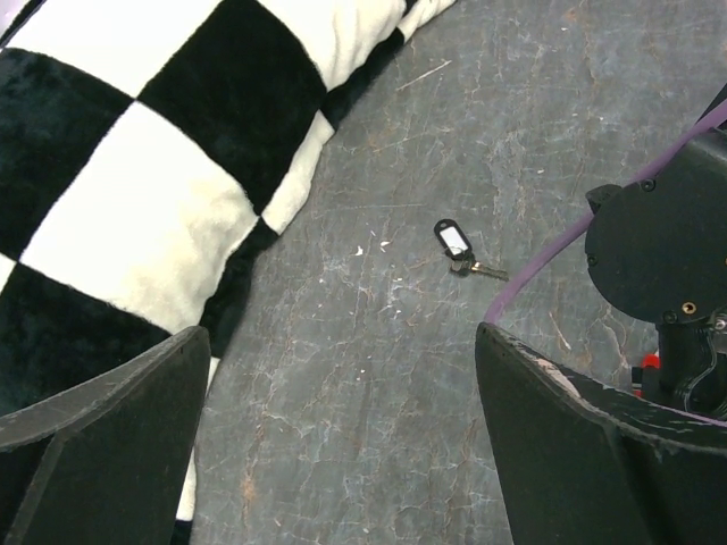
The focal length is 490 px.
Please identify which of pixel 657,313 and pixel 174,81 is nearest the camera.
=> pixel 657,313
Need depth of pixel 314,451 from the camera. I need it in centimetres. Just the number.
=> 39.8
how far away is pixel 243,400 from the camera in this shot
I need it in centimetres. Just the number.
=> 43.6
